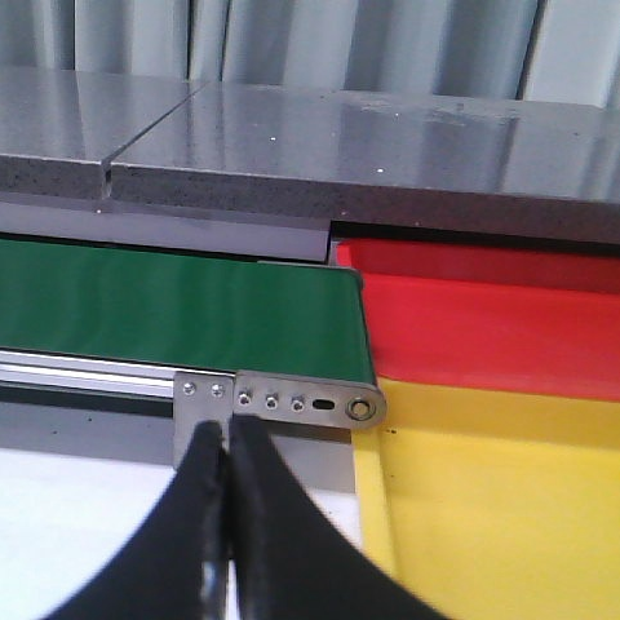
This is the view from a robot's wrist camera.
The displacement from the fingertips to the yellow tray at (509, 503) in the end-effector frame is 155 mm right, 162 mm down and 196 mm forward.
